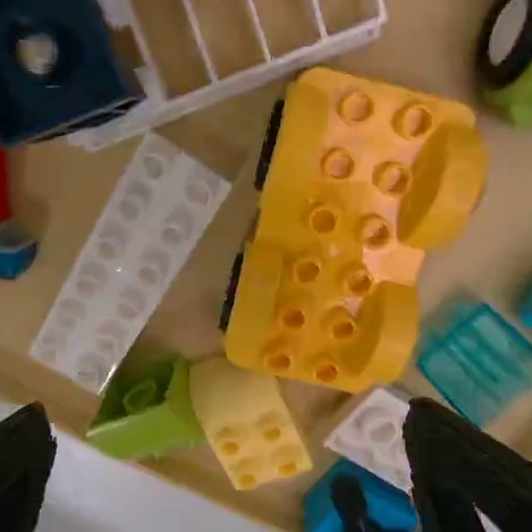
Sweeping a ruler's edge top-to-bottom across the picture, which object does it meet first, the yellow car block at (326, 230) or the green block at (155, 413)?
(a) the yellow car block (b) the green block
(a)

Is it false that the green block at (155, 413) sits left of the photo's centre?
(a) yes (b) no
(b)

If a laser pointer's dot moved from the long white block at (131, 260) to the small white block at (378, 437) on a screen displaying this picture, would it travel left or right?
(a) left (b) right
(b)

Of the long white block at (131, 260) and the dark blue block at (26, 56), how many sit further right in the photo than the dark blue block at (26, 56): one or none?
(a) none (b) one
(b)

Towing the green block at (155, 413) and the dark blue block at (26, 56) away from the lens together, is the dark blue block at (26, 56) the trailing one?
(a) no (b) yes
(b)

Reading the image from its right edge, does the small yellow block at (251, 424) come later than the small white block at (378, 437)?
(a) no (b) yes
(b)

